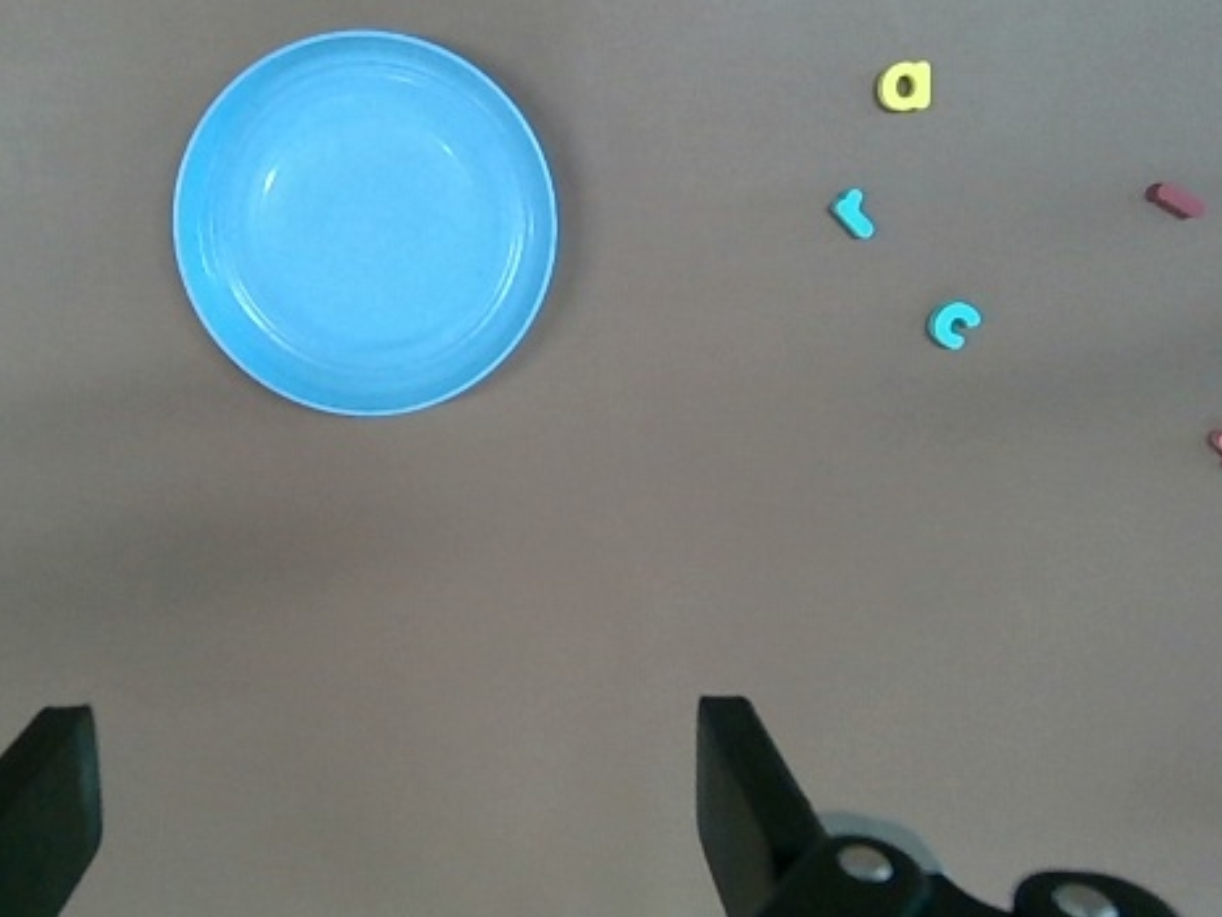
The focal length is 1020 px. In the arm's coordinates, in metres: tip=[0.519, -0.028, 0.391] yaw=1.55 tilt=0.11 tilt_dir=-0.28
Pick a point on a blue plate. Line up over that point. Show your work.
Blue plate: pixel (363, 198)
Going straight down, the gripper lands at: (469, 311)
Error right in the picture ~ -0.054 m
Error up in the picture ~ 0.062 m
Picture right, in the arm's axes = (cos(yaw), sin(yaw)) = (cos(1.55), sin(1.55)) = (0.021, 1.000)
Picture up, in the arm's axes = (-sin(yaw), cos(yaw)) = (-1.000, 0.021)
Move = error right * picture right + error up * picture up = -0.054 * (0.021, 1.000) + 0.062 * (-1.000, 0.021) = (-0.063, -0.053) m
Goal = tip + move = (0.519, -0.028) + (-0.063, -0.053) = (0.456, -0.081) m
Distance to move = sqrt((-0.063)**2 + (-0.053)**2) = 0.082 m
Lined up to begin with (within 0.02 m)? 0.082 >= 0.02, so no
